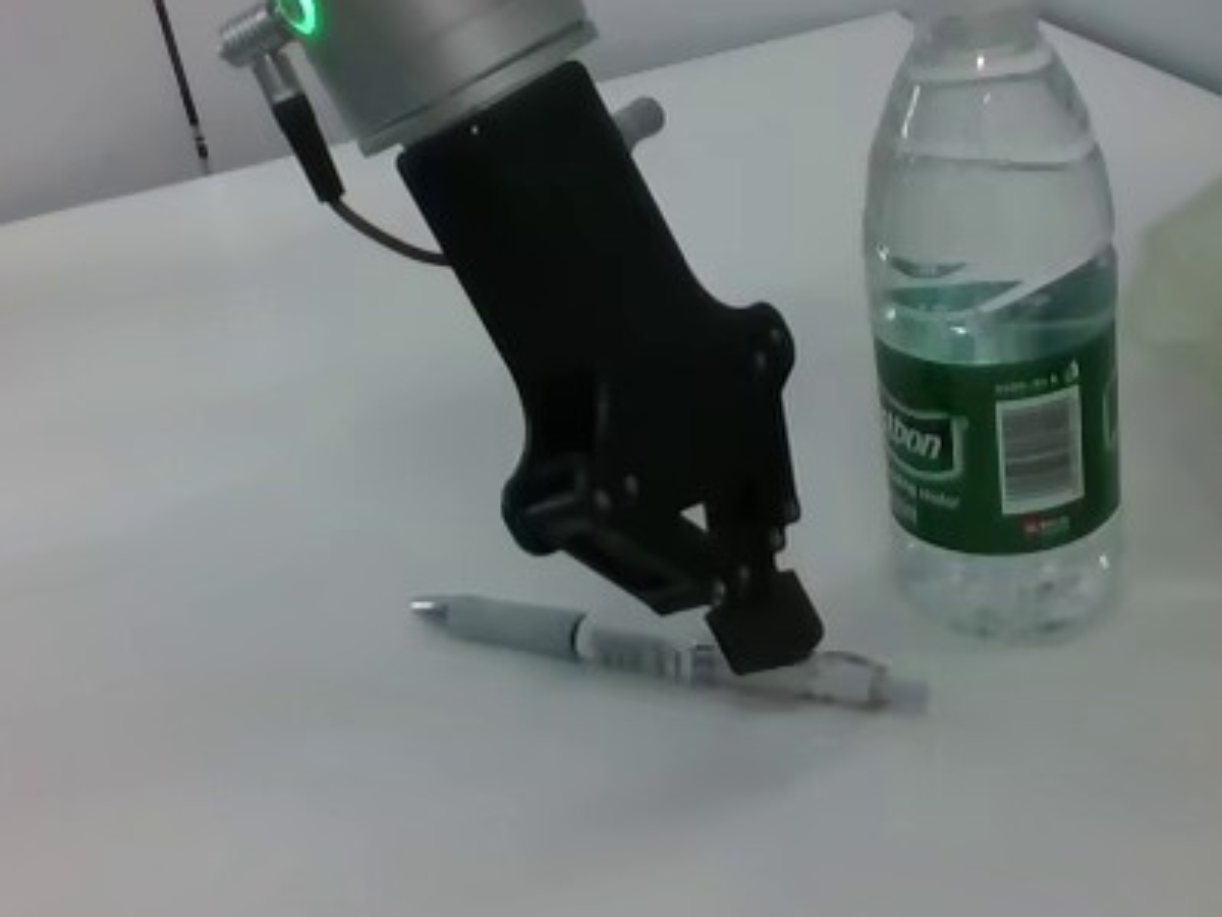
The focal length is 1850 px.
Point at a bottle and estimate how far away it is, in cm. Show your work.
Pixel: (991, 261)
Edges: (870, 279), (1117, 265)
Span in the image = √((1117 - 870)² + (279 - 265)²) = 247 px
Real span ≈ 5.7 cm
Depth = focal length × real span / span in the image = 1850 × 5.7 / 247 = 42.7 cm
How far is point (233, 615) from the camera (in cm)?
53.4
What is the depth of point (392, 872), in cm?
42.6
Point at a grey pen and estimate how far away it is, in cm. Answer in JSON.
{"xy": [835, 680], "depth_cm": 45.9}
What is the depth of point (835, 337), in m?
0.64
